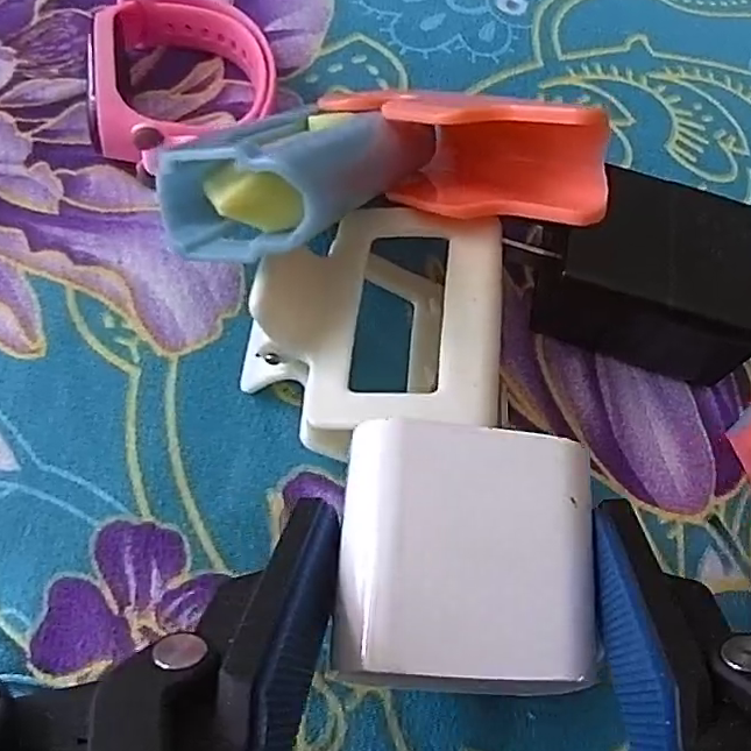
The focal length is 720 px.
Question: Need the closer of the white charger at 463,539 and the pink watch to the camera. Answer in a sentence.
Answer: That's the white charger.

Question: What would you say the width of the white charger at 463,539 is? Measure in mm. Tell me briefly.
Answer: 40mm, roughly.

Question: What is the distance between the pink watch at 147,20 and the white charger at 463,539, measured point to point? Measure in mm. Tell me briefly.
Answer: Roughly 161mm in a straight line.

